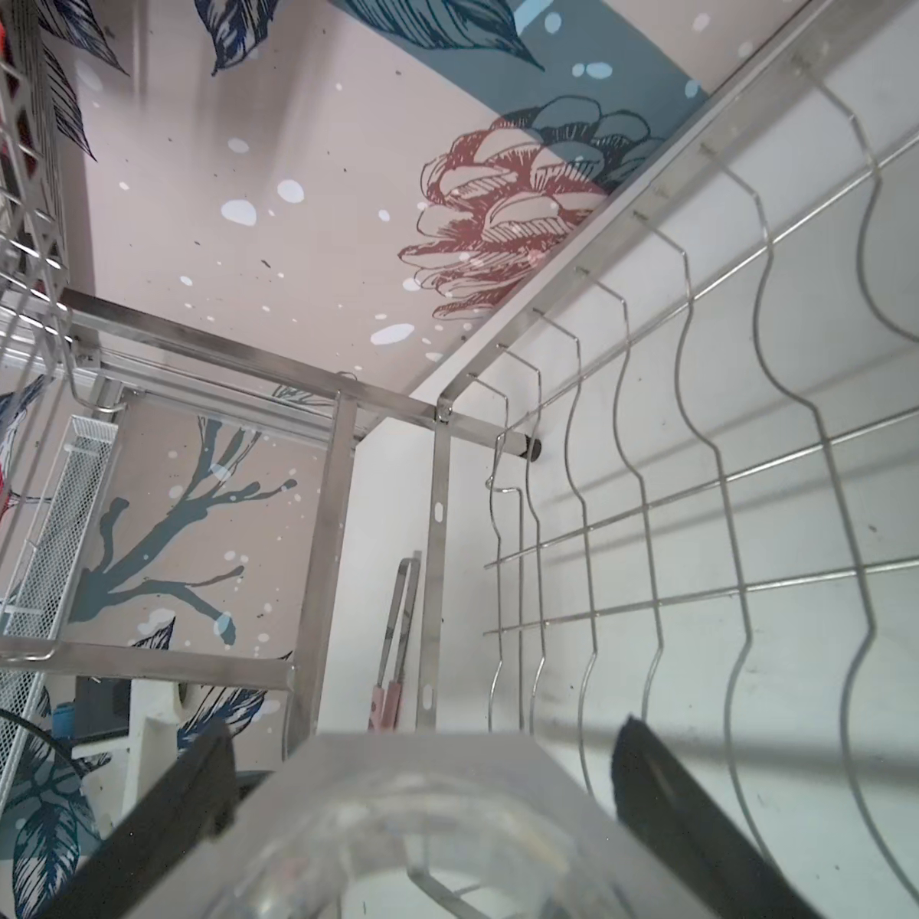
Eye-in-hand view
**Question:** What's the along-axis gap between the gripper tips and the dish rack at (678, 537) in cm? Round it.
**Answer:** ~14cm

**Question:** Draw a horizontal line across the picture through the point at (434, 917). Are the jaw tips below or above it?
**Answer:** above

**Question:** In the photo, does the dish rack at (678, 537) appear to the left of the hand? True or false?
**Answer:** false

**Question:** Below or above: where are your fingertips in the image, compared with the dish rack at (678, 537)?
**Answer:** below

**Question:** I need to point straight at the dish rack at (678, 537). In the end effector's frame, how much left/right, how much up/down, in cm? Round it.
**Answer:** 12cm right, then 6cm down

